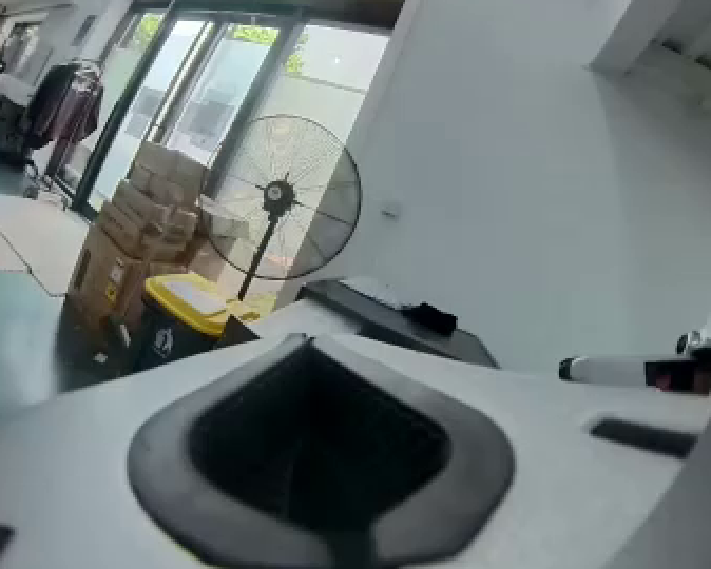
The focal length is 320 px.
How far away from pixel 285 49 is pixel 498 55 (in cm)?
163.7

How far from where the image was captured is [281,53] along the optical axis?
2006 mm

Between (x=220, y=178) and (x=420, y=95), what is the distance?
1.18 m

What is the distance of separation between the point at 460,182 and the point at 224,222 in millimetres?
1199

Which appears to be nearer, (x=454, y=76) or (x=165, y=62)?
(x=454, y=76)

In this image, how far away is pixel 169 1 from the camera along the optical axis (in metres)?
2.17

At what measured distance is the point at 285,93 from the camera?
206.4 centimetres

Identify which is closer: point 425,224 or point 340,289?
point 340,289

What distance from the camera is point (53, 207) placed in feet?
7.26

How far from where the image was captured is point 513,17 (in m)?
1.38

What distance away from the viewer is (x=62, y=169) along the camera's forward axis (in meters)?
2.63

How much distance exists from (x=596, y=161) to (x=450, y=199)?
0.81 metres

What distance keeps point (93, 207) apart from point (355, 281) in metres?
2.96

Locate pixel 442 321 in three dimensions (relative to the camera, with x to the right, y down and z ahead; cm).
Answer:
(30.7, 13.7, 117.2)

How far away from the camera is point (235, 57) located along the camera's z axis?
2.13 meters

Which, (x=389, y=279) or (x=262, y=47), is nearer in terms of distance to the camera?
(x=389, y=279)

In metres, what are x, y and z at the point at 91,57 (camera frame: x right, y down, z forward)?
(-3.153, -2.512, 2.312)

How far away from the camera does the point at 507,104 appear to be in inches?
57.17

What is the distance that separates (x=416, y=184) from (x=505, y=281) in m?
0.65

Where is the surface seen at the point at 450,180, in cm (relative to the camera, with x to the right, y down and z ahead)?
(49.8, -51.2, 155.0)

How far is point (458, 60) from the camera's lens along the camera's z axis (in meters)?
1.47

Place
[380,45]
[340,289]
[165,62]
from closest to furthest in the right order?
[340,289], [380,45], [165,62]

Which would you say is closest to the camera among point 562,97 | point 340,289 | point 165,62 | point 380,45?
point 340,289
